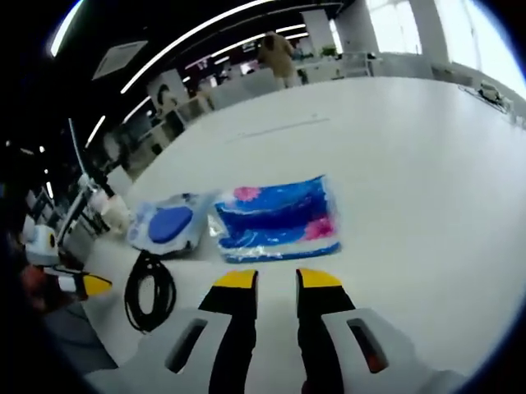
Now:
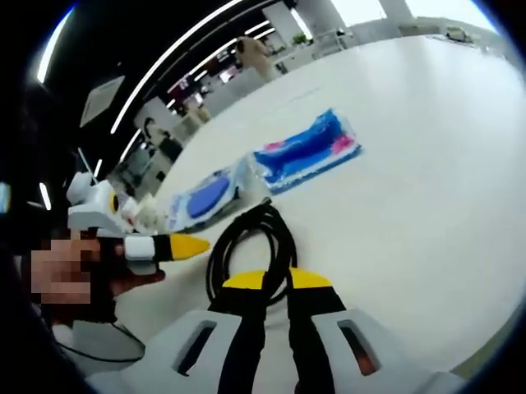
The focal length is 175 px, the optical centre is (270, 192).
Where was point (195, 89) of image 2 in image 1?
[214, 71]
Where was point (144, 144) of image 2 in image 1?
[150, 112]
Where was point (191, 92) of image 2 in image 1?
[209, 73]
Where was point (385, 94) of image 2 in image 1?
[401, 161]
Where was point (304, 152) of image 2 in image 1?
[272, 223]
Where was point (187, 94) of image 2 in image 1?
[204, 75]
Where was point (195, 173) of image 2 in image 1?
[172, 178]
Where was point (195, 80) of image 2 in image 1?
[215, 63]
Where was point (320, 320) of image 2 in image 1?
on the gripper
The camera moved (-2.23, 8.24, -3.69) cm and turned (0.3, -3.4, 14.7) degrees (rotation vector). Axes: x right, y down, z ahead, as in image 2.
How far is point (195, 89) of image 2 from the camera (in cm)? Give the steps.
Same point in image 1: (214, 71)
Lens distortion: too large to triangulate
Depth: about 293.4 cm
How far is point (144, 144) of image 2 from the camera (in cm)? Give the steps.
Same point in image 1: (150, 112)
Lens distortion: too large to triangulate
Depth: about 369.0 cm
